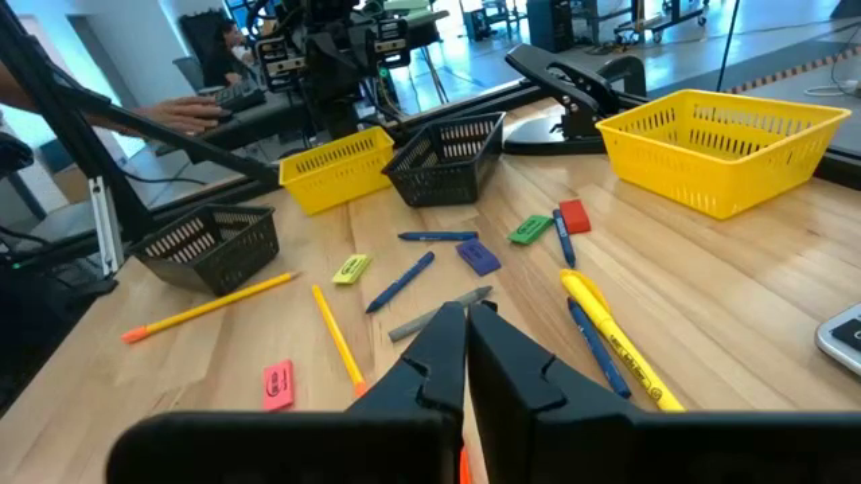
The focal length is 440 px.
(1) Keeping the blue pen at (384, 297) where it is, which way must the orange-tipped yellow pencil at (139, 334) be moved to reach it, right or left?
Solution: right
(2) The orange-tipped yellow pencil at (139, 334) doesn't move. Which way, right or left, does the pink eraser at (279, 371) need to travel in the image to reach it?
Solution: left
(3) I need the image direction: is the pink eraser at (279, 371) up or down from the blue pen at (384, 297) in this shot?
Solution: down
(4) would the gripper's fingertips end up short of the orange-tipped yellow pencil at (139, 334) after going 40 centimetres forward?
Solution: no
